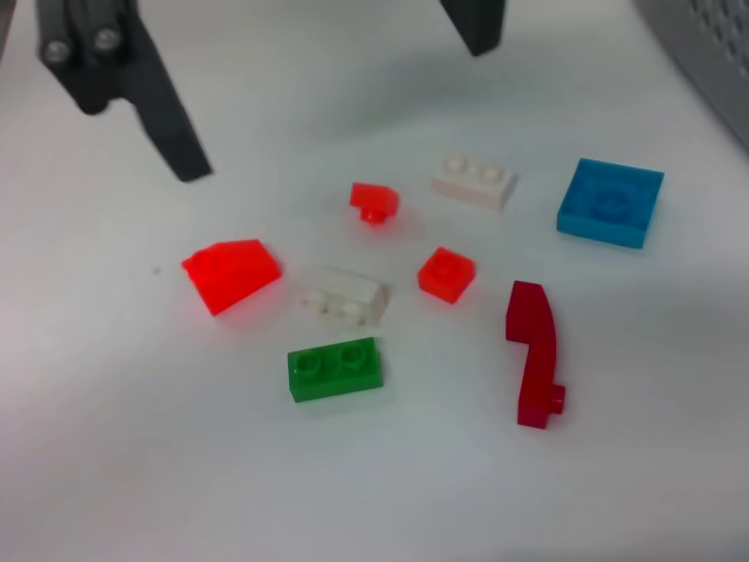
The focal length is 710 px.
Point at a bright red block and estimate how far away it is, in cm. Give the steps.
Pixel: (232, 275)
Edge pixels: (197, 289), (265, 248)
Span in pixels = √((265 - 197)² + (289 - 248)²) = 79 px
Physical span ≈ 3.1 cm
Depth = focal length · physical span / span in pixels = 710 · 3.1 / 79 = 27.9 cm
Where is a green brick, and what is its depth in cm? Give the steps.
Pixel: (336, 369)
Edge pixels: (288, 378), (380, 361)
Span in pixels = √((380 - 288)² + (378 - 361)²) = 94 px
Physical span ≈ 3.2 cm
Depth = focal length · physical span / span in pixels = 710 · 3.2 / 94 = 24.2 cm
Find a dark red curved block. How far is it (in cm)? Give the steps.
Pixel: (533, 349)
Edge pixels: (524, 282), (544, 427)
Span in pixels = √((544 - 524)² + (427 - 282)²) = 146 px
Physical span ≈ 5.1 cm
Depth = focal length · physical span / span in pixels = 710 · 5.1 / 146 = 24.8 cm
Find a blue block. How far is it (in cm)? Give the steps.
Pixel: (609, 203)
Edge pixels: (567, 192), (652, 211)
Span in pixels = √((652 - 567)² + (211 - 192)²) = 87 px
Physical span ≈ 3.1 cm
Depth = focal length · physical span / span in pixels = 710 · 3.1 / 87 = 25.3 cm
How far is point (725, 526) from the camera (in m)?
0.20
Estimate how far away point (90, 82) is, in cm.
17.8
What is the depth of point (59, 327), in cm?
28.2
